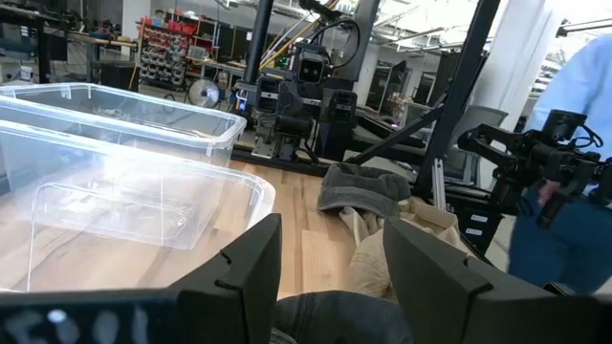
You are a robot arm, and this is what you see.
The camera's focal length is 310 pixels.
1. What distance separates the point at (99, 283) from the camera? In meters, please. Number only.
0.276
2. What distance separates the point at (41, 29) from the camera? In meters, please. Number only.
3.084
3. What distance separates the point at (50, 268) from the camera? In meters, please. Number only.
0.278
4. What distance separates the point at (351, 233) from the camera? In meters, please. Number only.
0.480
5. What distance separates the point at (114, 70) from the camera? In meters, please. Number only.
3.346
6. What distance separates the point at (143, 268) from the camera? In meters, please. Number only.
0.306
